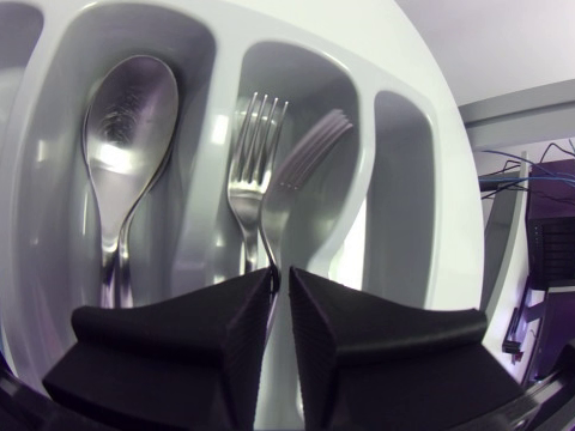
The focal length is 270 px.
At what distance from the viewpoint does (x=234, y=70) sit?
0.080 meters

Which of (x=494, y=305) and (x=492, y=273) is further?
(x=492, y=273)

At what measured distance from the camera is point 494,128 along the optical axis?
0.934 feet

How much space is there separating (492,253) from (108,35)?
2.462 feet

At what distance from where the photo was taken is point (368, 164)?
11.3 centimetres

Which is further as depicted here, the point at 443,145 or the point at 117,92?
the point at 443,145

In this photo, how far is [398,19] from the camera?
0.236 metres

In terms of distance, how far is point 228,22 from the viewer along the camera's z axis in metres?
0.077

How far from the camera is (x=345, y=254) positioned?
16.7 centimetres

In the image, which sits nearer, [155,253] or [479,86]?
[155,253]

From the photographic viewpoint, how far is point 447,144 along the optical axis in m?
0.265

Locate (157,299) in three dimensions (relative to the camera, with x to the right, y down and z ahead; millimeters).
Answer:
(-61, 40, 114)

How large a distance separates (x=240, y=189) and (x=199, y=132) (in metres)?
0.058

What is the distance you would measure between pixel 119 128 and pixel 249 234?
3.10 inches

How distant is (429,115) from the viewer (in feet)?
0.459

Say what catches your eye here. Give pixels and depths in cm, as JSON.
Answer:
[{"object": "fork", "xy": [253, 156], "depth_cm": 13.8}, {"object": "spoon", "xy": [127, 120], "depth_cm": 9.4}]

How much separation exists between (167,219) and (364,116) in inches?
3.85

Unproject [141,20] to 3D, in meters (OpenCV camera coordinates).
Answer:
(-0.050, -0.066, 0.066)
